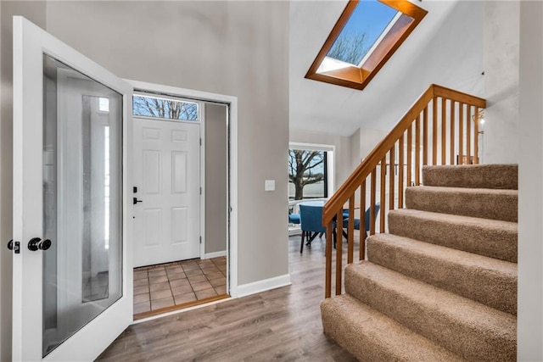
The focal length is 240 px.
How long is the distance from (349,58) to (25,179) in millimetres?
4449

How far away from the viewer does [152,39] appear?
2.11 m

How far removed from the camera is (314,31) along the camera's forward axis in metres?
3.29

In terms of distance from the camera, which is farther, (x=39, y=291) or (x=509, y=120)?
(x=509, y=120)

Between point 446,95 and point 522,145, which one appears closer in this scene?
point 522,145

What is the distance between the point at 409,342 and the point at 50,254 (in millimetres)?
2183

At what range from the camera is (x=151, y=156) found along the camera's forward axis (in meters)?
3.32

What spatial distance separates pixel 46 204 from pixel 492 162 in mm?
4102

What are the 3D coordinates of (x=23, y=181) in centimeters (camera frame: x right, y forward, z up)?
(-121, 119, 0)

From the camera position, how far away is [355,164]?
5.62 m

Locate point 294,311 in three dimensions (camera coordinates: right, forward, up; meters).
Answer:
(0.21, 2.21, -1.19)

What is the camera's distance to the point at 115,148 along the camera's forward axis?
1.96m

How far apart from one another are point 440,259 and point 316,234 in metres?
2.95

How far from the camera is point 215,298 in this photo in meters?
2.42

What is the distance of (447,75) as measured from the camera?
468cm

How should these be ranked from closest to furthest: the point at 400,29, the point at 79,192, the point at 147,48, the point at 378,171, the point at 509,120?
1. the point at 79,192
2. the point at 147,48
3. the point at 509,120
4. the point at 400,29
5. the point at 378,171

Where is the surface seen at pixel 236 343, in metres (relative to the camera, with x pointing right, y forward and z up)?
(-0.26, 1.80, -1.20)

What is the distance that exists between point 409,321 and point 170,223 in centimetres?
302

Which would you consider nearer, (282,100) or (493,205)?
(493,205)

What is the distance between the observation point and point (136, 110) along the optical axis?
3.32 metres

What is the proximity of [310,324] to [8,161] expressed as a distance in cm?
235

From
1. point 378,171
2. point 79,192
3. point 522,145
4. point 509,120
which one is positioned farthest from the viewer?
point 378,171

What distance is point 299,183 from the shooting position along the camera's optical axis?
5473 millimetres
